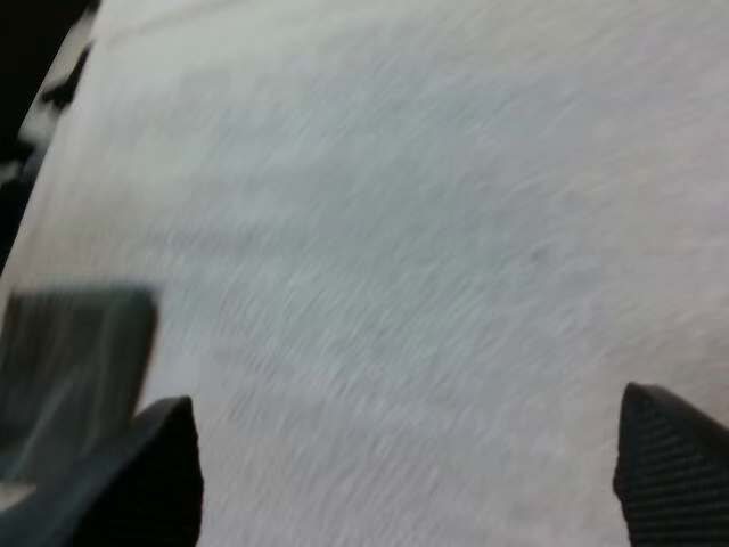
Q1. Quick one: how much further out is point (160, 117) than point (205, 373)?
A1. 12.2 cm

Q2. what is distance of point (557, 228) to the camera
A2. 36.3 cm

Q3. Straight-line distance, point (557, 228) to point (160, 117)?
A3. 37.5 cm

